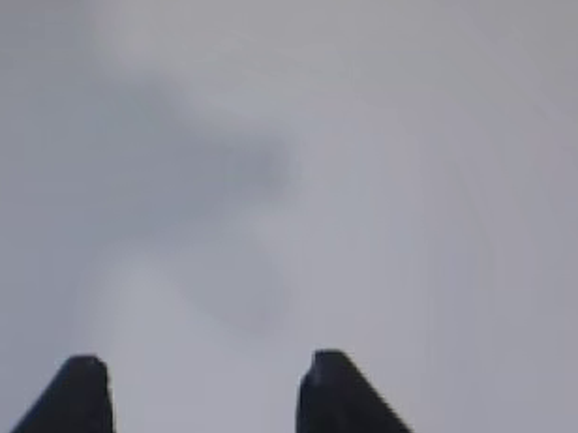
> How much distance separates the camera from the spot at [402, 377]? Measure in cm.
35.7
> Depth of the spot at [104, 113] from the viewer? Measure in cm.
35.7
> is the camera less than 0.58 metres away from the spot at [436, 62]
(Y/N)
Y.
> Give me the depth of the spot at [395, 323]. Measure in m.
0.359
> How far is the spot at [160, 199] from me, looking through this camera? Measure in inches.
14.0
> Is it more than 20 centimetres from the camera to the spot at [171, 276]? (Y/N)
Y.
